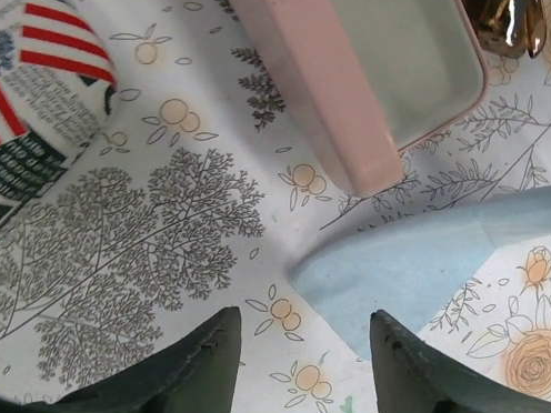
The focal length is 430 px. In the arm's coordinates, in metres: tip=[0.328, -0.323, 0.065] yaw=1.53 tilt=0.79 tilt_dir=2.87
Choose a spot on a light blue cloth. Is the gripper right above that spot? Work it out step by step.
Light blue cloth: at (430, 260)
Spot straight below the gripper: (279, 294)
Offset right in the image ≈ 0.074 m
Offset up in the image ≈ 0.016 m
Image right, in the arm's axes = (cos(yaw), sin(yaw)) = (cos(1.53), sin(1.53)) = (0.041, 0.999)
Image up, in the arm's axes = (-sin(yaw), cos(yaw)) = (-0.999, 0.041)
Move = offset right * image right + offset up * image up = 0.074 * (0.041, 0.999) + 0.016 * (-0.999, 0.041) = (-0.013, 0.075) m
New position = tip + move = (0.328, -0.323) + (-0.013, 0.075) = (0.315, -0.248) m
Length of the move = sqrt((-0.013)^2 + 0.075^2) = 0.076 m
Lined up (within 0.02 m)? 0.076 >= 0.02, so no
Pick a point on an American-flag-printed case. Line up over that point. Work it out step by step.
American-flag-printed case: at (19, 94)
Spot straight below the gripper: (279, 294)
Offset right in the image ≈ -0.088 m
Offset up in the image ≈ 0.071 m
Image right, in the arm's axes = (cos(yaw), sin(yaw)) = (cos(1.53), sin(1.53)) = (0.041, 0.999)
Image up, in the arm's axes = (-sin(yaw), cos(yaw)) = (-0.999, 0.041)
Move = offset right * image right + offset up * image up = -0.088 * (0.041, 0.999) + 0.071 * (-0.999, 0.041) = (-0.075, -0.085) m
New position = tip + move = (0.328, -0.323) + (-0.075, -0.085) = (0.253, -0.408) m
Length of the move = sqrt((-0.075)^2 + (-0.085)^2) = 0.113 m
Already lined up (within 0.02 m)? 0.113 >= 0.02, so no
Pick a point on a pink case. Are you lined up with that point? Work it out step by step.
Pink case: at (386, 72)
Spot straight below the gripper: (279, 294)
Offset right in the image ≈ 0.047 m
Offset up in the image ≈ 0.101 m
Image right, in the arm's axes = (cos(yaw), sin(yaw)) = (cos(1.53), sin(1.53)) = (0.041, 0.999)
Image up, in the arm's axes = (-sin(yaw), cos(yaw)) = (-0.999, 0.041)
Move = offset right * image right + offset up * image up = 0.047 * (0.041, 0.999) + 0.101 * (-0.999, 0.041) = (-0.099, 0.051) m
New position = tip + move = (0.328, -0.323) + (-0.099, 0.051) = (0.229, -0.272) m
Length of the move = sqrt((-0.099)^2 + 0.051^2) = 0.111 m
Lined up (within 0.02 m)? 0.111 >= 0.02, so no
